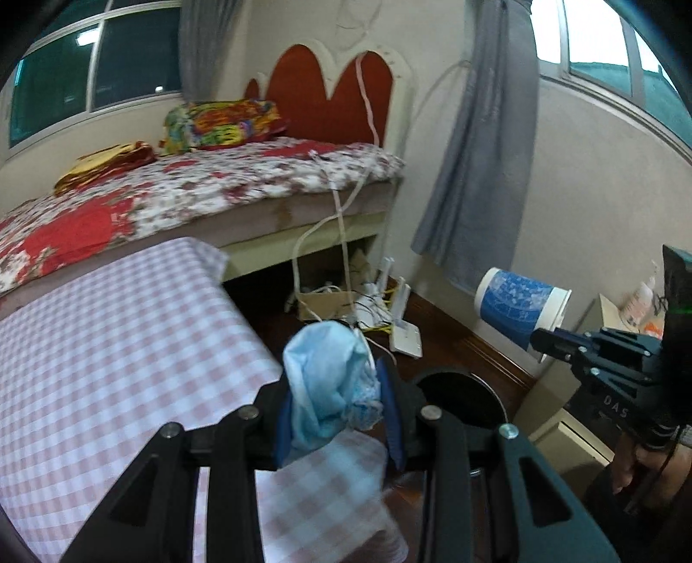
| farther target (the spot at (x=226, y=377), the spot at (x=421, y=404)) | spot at (x=226, y=377) |
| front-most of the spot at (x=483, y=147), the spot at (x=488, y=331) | spot at (x=483, y=147) |
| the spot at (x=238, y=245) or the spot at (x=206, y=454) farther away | spot at (x=238, y=245) |
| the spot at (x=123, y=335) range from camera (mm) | 240 |
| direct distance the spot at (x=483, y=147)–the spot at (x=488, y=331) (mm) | 600 |
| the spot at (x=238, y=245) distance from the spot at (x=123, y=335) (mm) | 393 |
